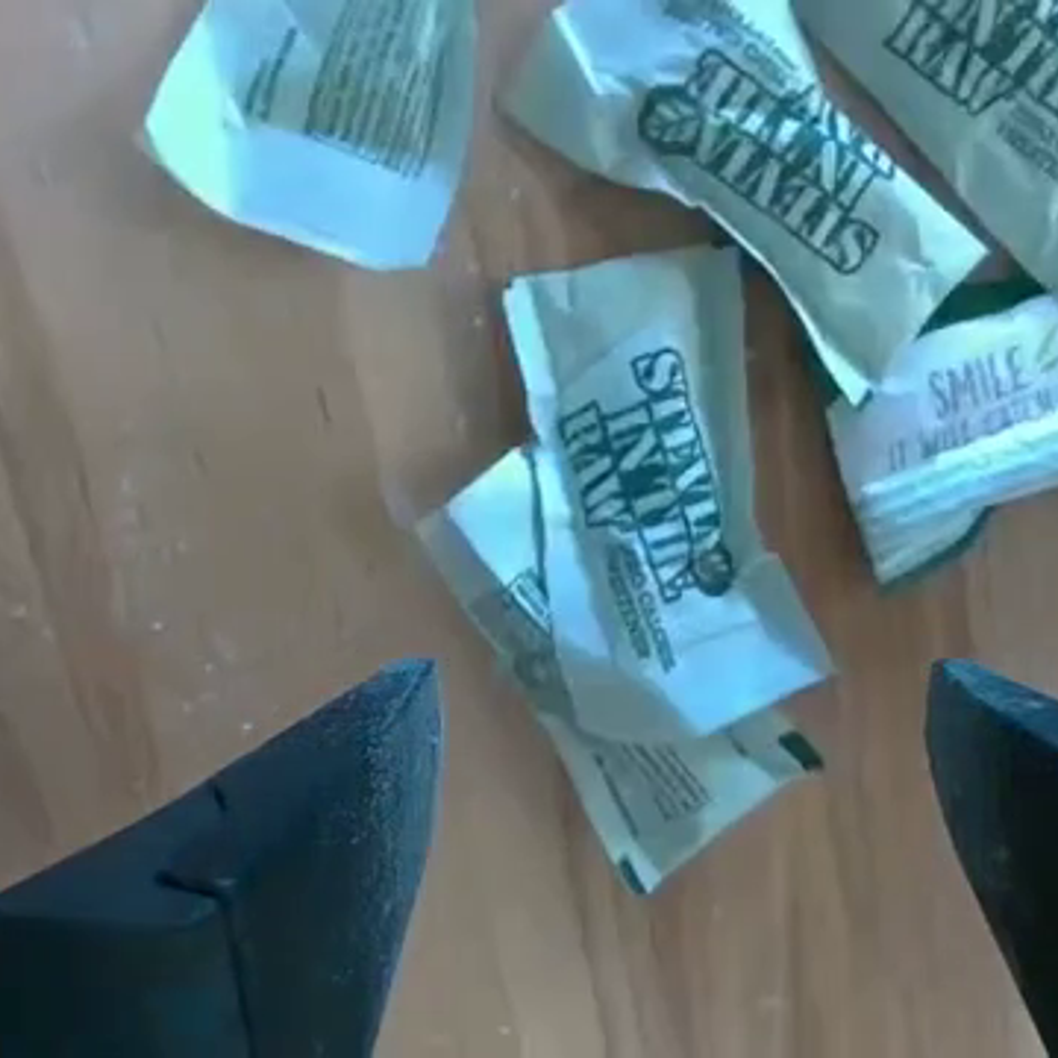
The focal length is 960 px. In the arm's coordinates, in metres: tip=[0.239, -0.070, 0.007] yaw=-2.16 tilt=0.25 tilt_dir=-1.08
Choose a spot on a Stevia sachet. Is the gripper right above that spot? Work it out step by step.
Stevia sachet: at (636, 501)
Where the gripper would land: (677, 665)
Gap right in the image: about -0.005 m
Gap up in the image: about 0.021 m
Image right, in the arm's axes = (cos(yaw), sin(yaw)) = (cos(-2.16), sin(-2.16)) = (-0.556, -0.831)
Image up, in the arm's axes = (-sin(yaw), cos(yaw)) = (0.831, -0.556)
Move = gap right * image right + gap up * image up = -0.005 * (-0.556, -0.831) + 0.021 * (0.831, -0.556) = (0.020, -0.008) m
Target = tip + move = (0.239, -0.070) + (0.020, -0.008) = (0.259, -0.078) m
Length of the move = sqrt(0.020^2 + (-0.008)^2) = 0.022 m
Lined up (within 0.02 m)? 0.022 >= 0.02, so no
